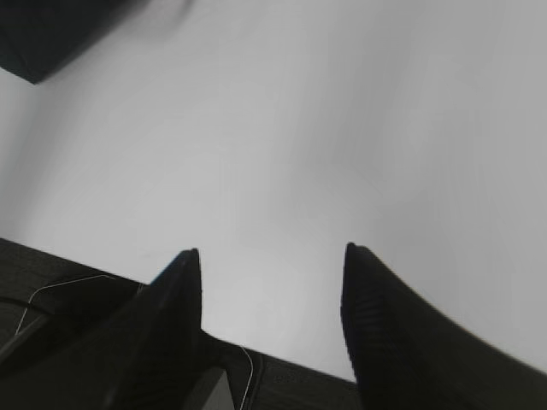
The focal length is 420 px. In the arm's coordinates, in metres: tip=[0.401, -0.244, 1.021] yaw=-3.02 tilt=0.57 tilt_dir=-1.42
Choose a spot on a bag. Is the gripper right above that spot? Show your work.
Bag: pixel (43, 35)
Spot straight below the gripper: (272, 258)
Offset right in the image: about -0.190 m
Offset up in the image: about 0.188 m
Image right, in the arm's axes = (cos(yaw), sin(yaw)) = (cos(-3.02), sin(-3.02)) = (-0.993, -0.121)
Image up, in the arm's axes = (-sin(yaw), cos(yaw)) = (0.121, -0.993)
Move = offset right * image right + offset up * image up = -0.190 * (-0.993, -0.121) + 0.188 * (0.121, -0.993) = (0.211, -0.164) m
Target = tip + move = (0.401, -0.244) + (0.211, -0.164) = (0.612, -0.408) m
Length of the move = sqrt(0.211^2 + (-0.164)^2) = 0.267 m
Lined up (within 0.02 m)? 0.267 >= 0.02, so no
